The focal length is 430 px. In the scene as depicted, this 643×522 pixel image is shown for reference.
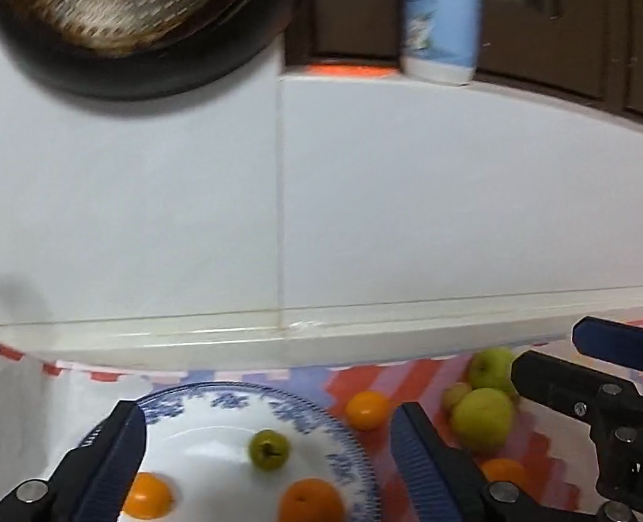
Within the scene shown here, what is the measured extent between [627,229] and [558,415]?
0.23 m

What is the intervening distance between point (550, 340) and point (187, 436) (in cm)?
37.3

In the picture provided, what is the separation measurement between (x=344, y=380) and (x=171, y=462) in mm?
160

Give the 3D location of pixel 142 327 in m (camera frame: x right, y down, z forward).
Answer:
(-0.150, 0.055, 0.332)

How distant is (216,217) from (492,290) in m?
0.26

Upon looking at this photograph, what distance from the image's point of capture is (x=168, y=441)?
0.28 metres

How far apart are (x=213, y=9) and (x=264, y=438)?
0.892ft

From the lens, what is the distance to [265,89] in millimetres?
269

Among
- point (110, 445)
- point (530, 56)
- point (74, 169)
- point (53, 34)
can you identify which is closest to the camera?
point (110, 445)

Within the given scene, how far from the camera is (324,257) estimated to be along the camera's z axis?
33.6 cm

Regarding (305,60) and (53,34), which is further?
(305,60)

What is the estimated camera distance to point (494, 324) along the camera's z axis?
1.256 ft

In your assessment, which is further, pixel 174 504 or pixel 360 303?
pixel 360 303

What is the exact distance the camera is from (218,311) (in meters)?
0.34

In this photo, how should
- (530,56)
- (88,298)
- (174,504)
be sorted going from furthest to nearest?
(530,56) > (88,298) > (174,504)

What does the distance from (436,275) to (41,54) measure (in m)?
0.35

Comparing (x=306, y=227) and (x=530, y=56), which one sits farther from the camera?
(x=530, y=56)

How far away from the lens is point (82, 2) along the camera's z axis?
0.18 meters

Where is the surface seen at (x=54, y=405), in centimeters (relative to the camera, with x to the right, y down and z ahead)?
(-21.0, 11.3, 27.4)

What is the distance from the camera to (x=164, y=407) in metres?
0.30

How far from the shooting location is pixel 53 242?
283 mm

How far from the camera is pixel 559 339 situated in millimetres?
410

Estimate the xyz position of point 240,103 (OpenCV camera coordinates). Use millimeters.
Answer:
(-52, -108, 270)
